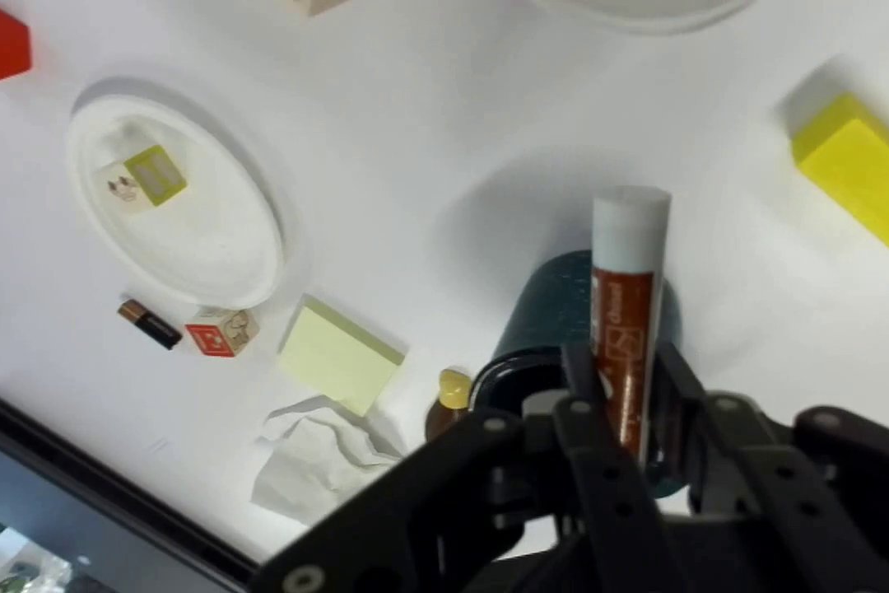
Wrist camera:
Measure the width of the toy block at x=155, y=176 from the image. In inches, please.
1.7 in

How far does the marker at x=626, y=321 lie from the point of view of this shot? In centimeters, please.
14.8 cm

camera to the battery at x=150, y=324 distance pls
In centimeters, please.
47.1 cm

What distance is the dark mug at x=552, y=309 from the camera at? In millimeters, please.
285 mm

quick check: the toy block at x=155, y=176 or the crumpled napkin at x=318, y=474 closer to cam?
the toy block

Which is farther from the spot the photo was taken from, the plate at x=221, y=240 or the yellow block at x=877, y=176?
the plate

